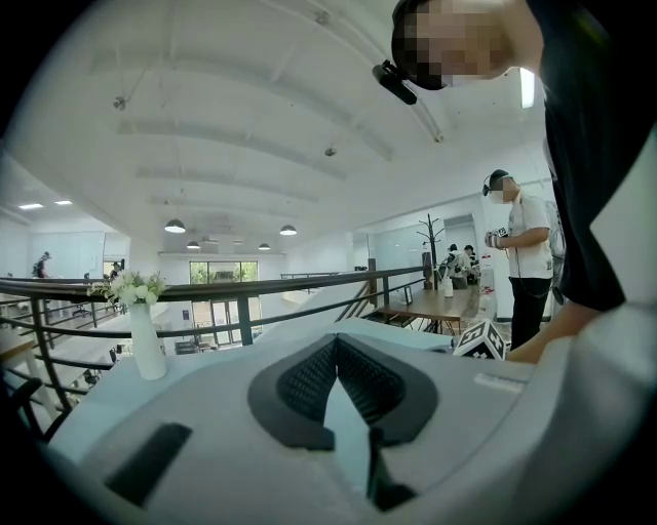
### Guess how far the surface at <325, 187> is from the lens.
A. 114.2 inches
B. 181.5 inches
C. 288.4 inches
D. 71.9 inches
B

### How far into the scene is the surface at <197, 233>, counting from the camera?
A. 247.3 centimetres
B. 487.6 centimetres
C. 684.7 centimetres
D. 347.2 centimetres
B

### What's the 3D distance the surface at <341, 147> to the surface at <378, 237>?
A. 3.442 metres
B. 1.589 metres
A

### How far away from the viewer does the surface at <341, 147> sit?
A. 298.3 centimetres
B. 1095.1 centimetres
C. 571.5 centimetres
A

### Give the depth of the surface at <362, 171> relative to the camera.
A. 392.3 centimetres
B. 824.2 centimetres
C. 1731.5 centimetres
A

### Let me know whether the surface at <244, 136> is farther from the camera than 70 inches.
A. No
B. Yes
B

